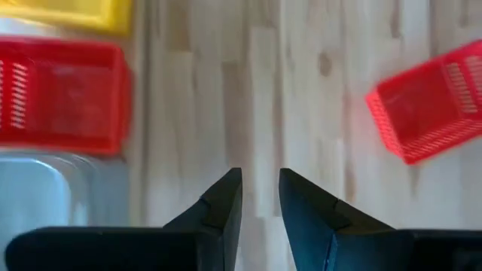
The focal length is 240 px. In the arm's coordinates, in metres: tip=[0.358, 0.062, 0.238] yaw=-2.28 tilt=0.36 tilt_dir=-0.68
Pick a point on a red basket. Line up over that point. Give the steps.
Red basket: at (65, 81)
Spot straight below the gripper: (252, 151)
Error right in the image ≈ -0.261 m
Error up in the image ≈ 0.101 m
Image right, in the arm's axes = (cos(yaw), sin(yaw)) = (cos(-2.28), sin(-2.28)) = (-0.651, -0.759)
Image up, in the arm's axes = (-sin(yaw), cos(yaw)) = (0.759, -0.651)
Move = error right × image right + error up × image up = -0.261 × (-0.651, -0.759) + 0.101 × (0.759, -0.651) = (0.247, 0.132) m
Target = tip + move = (0.358, 0.062) + (0.247, 0.132) = (0.605, 0.194) m
Length of the move = √(0.247² + 0.132²) = 0.280 m
Lined up to begin with (within 0.02 m)? 0.280 ≥ 0.02, so no
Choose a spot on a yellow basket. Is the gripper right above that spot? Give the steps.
Yellow basket: at (111, 19)
Spot straight below the gripper: (252, 151)
Error right in the image ≈ -0.183 m
Error up in the image ≈ 0.175 m
Image right, in the arm's axes = (cos(yaw), sin(yaw)) = (cos(-2.28), sin(-2.28)) = (-0.651, -0.759)
Image up, in the arm's axes = (-sin(yaw), cos(yaw)) = (0.759, -0.651)
Move = error right × image right + error up × image up = -0.183 × (-0.651, -0.759) + 0.175 × (0.759, -0.651) = (0.252, 0.025) m
Target = tip + move = (0.358, 0.062) + (0.252, 0.025) = (0.610, 0.087) m
Length of the move = √(0.252² + 0.025²) = 0.253 m
Lined up (within 0.02 m)? 0.253 ≥ 0.02, so no
